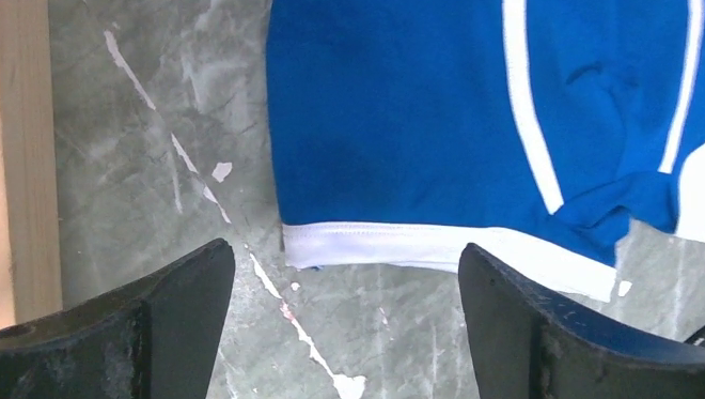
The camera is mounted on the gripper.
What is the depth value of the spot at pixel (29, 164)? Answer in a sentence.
Along the camera's viewing axis, the spot at pixel (29, 164) is 0.139m out.
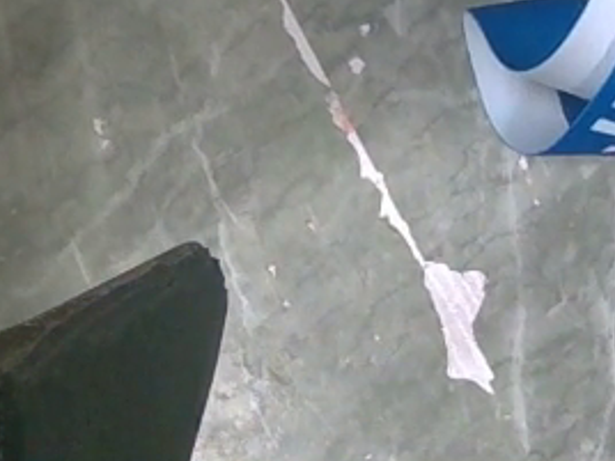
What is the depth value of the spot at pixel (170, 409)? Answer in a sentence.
Along the camera's viewing axis, the spot at pixel (170, 409) is 0.138m out.
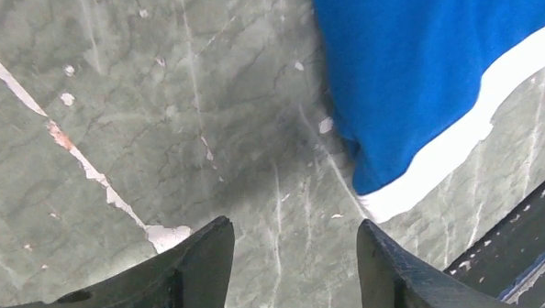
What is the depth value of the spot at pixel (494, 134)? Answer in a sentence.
Along the camera's viewing axis, the spot at pixel (494, 134) is 0.220m out.
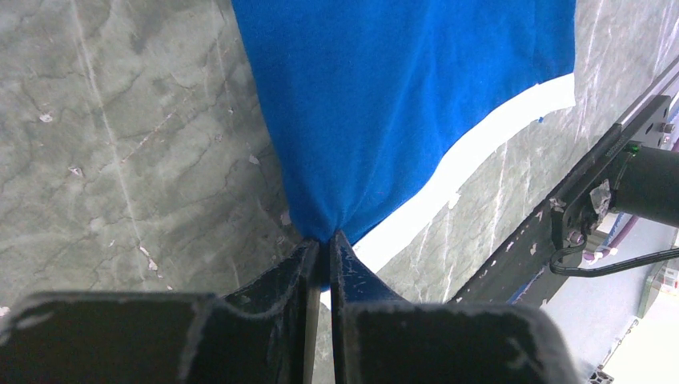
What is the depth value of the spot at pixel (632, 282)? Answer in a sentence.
Along the camera's viewing axis, the spot at pixel (632, 282) is 0.552m out.
